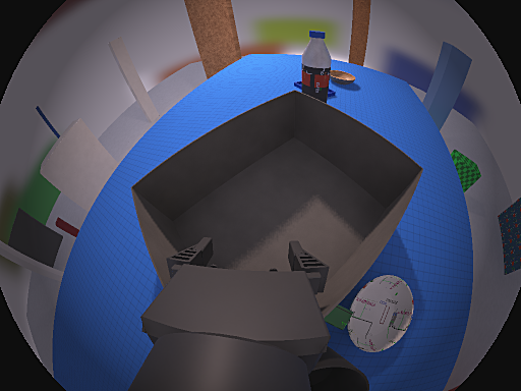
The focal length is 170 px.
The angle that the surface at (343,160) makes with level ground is 90 degrees.
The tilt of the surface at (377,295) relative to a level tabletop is 0 degrees.
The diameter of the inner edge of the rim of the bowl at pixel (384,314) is 8.8 cm.
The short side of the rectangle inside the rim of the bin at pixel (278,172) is 20.4 cm.
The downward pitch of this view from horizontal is 58 degrees.
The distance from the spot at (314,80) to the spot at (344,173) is 19.8 cm.
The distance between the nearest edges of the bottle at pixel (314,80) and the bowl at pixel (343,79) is 15.3 cm.
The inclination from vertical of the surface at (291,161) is 90 degrees.
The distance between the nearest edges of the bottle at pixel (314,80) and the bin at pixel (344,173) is 10.2 cm.
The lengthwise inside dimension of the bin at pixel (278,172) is 25.8 cm.
